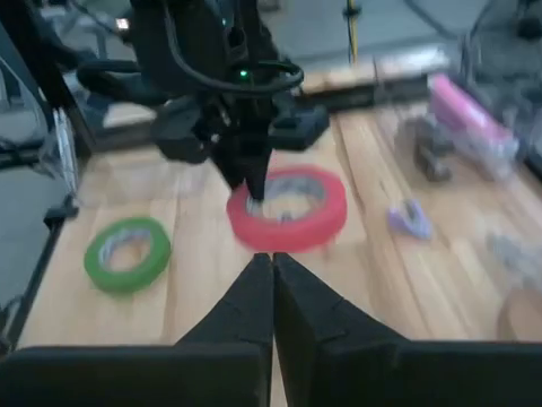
Seen from the camera, pixel (41, 76) lies at a depth of 59.1 cm.
Looking through the camera, pixel (322, 201) is about 36.4 cm away.
Ranking pixel (137, 37) and pixel (6, 155) by depth, the farther comes out as pixel (6, 155).
Looking through the camera, pixel (514, 200) is about 52.6 cm away.
Between pixel (475, 181) and pixel (414, 110), the one that comes first in depth is pixel (475, 181).
